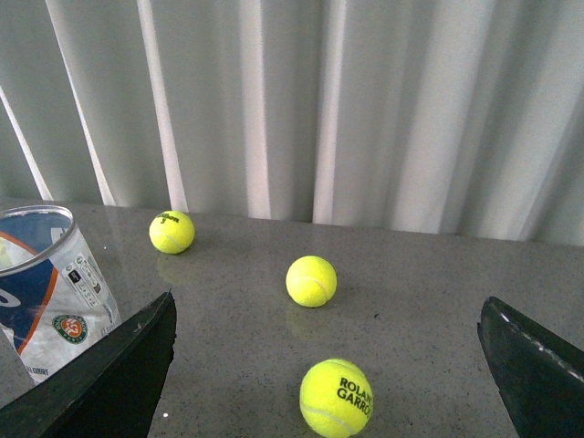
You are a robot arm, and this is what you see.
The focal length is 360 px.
If I'm looking through this camera, how far away is the can? Tell me briefly. Answer "absent" if you can't see it. -> Its depth is about 26.1 centimeters.
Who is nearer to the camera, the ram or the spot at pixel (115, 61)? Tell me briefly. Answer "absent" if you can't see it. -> absent
